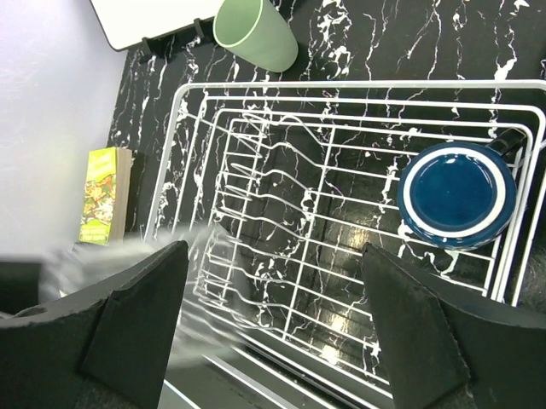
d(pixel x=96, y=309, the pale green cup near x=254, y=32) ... 38.6 cm
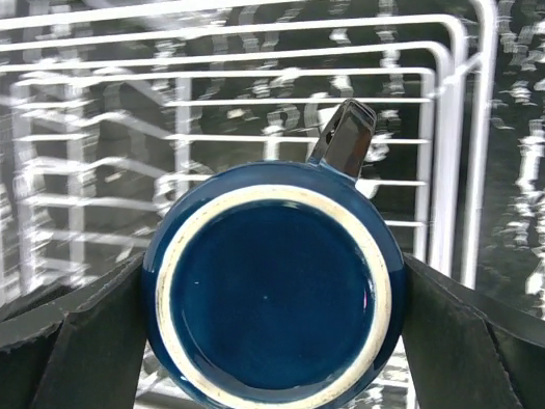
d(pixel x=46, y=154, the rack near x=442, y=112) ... 37.1 cm
